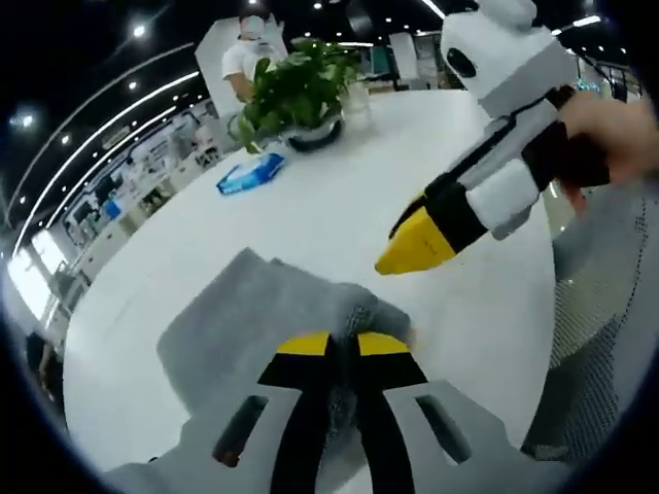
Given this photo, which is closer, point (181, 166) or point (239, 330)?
point (239, 330)

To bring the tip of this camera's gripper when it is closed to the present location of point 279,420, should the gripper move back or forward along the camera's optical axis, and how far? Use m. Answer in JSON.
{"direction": "back", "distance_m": 0.079}

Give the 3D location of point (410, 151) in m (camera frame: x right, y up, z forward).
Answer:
(0.152, 0.186, 0.413)

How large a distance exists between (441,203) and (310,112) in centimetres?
44.9

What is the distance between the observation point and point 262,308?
17.1cm

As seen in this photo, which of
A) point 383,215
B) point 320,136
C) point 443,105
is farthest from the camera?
point 443,105

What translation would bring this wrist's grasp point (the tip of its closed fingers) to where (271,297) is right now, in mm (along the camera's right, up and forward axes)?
(-54, 2, 53)

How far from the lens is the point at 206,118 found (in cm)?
418.6

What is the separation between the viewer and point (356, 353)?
8.7 cm

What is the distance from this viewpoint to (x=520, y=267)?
0.164 meters

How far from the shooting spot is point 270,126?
475 mm

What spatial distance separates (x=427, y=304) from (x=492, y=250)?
99 mm

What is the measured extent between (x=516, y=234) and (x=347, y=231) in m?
0.214

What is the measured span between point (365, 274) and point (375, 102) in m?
1.201

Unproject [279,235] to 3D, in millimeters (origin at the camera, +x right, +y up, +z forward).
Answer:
(-84, 8, 310)

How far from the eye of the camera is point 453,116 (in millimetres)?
577

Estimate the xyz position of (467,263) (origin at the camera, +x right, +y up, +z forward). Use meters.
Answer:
(0.130, -0.023, 0.191)

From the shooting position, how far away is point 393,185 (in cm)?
32.8

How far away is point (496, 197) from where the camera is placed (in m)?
0.079

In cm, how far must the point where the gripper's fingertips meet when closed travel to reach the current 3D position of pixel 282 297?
6.5

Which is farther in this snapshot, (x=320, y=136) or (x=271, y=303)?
(x=320, y=136)

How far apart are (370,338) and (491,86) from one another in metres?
0.158

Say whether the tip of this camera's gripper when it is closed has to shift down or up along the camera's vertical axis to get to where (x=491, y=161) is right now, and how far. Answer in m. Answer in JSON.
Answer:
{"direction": "up", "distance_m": 0.090}

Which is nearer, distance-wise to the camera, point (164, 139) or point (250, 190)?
point (250, 190)

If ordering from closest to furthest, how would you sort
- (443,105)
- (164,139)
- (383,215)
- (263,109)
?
(383,215), (263,109), (443,105), (164,139)

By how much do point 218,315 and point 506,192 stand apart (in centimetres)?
22.6

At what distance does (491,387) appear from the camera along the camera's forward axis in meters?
0.103
